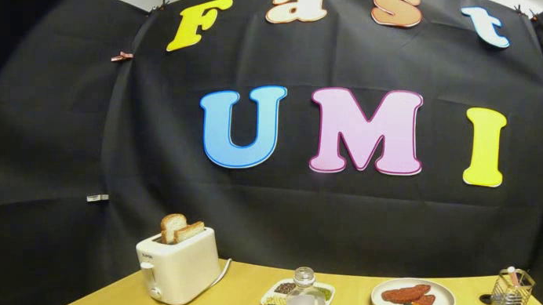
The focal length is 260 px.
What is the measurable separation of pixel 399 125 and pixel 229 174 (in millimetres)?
553

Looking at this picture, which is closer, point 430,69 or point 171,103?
point 430,69

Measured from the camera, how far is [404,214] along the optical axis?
0.64 m

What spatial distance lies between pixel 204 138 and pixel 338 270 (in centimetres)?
67.2

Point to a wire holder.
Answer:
[512,292]

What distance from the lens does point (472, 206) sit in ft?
1.88

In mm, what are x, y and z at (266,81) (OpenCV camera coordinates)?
(-29, -269, 824)

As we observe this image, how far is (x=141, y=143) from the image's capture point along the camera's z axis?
1005mm

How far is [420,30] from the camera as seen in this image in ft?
2.23

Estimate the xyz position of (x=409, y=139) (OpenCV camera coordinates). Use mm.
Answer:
(383, -57, 658)

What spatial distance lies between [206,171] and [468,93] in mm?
901

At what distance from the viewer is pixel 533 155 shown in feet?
1.68

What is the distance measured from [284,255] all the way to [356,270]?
23.7cm

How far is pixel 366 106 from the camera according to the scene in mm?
711

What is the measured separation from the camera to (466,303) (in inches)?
13.59

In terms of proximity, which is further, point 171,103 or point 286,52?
point 171,103

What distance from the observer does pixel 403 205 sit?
64.6 centimetres

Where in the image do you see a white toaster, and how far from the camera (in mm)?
(179,266), 498 mm
